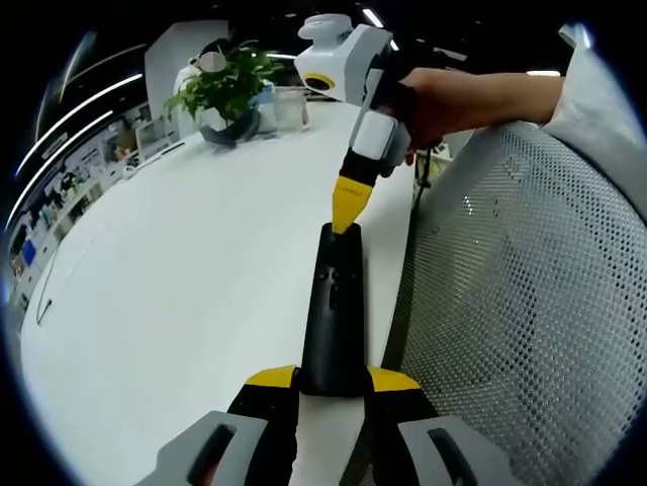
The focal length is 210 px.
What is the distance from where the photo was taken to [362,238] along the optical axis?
20.5 centimetres

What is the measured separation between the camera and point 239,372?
11.8 centimetres

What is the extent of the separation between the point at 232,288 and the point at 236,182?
21.5cm

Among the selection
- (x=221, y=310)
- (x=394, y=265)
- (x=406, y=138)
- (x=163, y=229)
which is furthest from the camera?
(x=163, y=229)

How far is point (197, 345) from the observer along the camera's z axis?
0.128 meters

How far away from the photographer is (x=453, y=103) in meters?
0.121

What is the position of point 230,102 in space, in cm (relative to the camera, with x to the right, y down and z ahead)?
(-29.2, -44.7, 42.7)

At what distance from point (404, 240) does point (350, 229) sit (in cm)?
6.0

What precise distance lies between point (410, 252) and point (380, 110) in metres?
0.146

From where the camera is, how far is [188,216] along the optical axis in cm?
24.4

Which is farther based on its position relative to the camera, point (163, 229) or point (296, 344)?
point (163, 229)

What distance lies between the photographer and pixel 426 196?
0.759 ft

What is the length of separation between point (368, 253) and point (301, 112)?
52.5cm

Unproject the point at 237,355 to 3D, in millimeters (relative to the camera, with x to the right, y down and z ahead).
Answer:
(-67, 65, 126)

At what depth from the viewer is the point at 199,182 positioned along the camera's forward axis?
1.048 feet

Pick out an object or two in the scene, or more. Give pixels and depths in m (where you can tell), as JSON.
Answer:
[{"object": "remote", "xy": [333, 314], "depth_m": 0.130}, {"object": "white table", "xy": [182, 273], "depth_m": 0.175}, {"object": "mesh chair", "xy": [516, 304]}]

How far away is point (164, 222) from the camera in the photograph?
0.240m

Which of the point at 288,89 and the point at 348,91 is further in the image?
the point at 288,89
